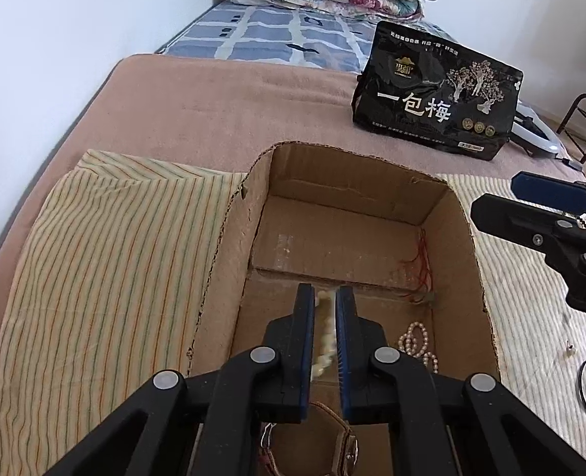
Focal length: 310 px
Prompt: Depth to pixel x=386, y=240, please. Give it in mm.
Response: 272

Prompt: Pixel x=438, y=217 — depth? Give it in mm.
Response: 257

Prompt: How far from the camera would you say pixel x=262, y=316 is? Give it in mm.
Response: 219

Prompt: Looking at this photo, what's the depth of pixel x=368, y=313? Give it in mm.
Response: 228

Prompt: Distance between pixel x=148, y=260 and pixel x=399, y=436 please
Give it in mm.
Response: 224

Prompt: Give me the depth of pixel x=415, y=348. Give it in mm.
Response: 213

